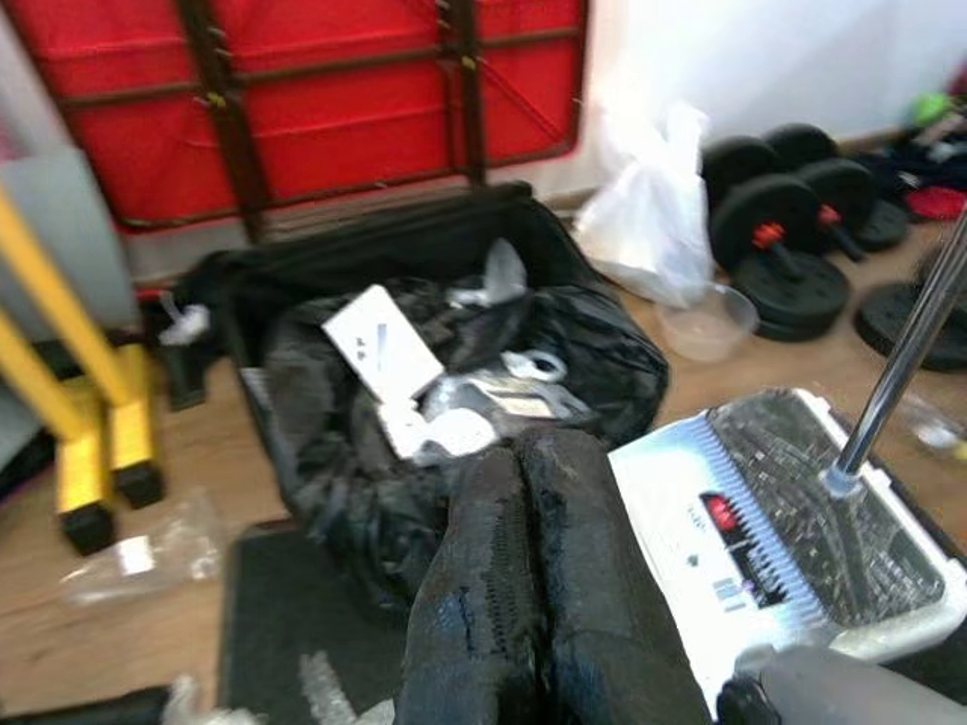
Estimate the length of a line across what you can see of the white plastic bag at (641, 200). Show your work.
Physical span: about 34.5 cm
Edges: (638, 114), (646, 296)
Apparent span = sqrt((646 - 638)^2 + (296 - 114)^2) = 182 px
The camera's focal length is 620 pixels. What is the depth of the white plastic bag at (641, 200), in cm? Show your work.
Depth = focal length * physical span / apparent span = 620 * 34.5 / 182 = 117.5 cm
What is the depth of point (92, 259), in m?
0.874
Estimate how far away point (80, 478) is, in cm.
88.7
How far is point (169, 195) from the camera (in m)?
1.026
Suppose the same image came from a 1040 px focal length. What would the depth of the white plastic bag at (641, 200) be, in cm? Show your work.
Depth = focal length * physical span / apparent span = 1040 * 34.5 / 182 = 197.1 cm
